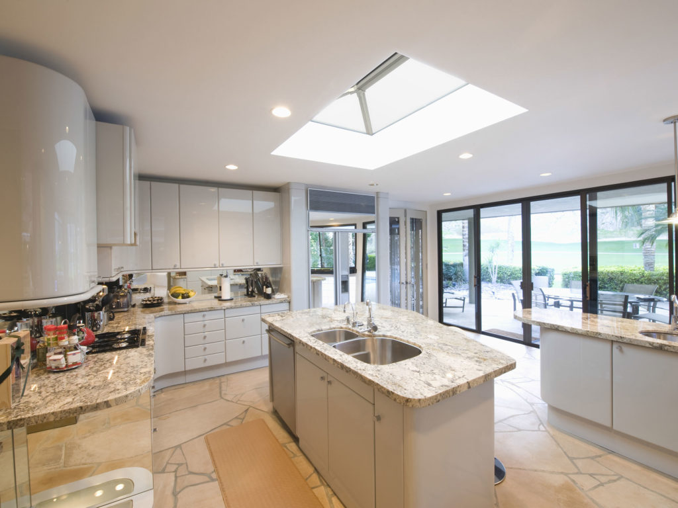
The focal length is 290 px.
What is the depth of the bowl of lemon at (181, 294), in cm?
378.7
